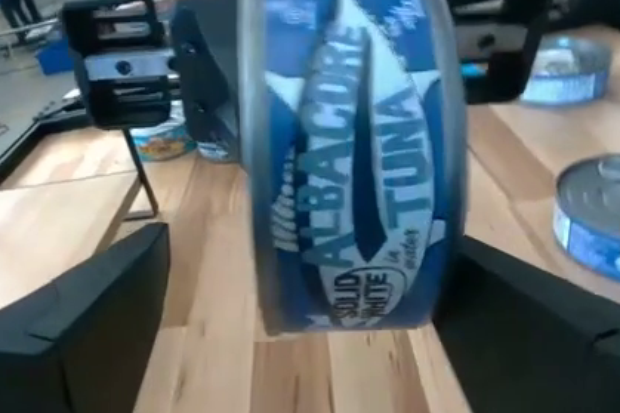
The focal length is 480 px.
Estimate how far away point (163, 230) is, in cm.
10.0
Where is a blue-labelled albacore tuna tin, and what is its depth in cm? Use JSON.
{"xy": [348, 68], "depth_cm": 7.1}
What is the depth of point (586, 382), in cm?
5.9
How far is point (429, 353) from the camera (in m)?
0.25
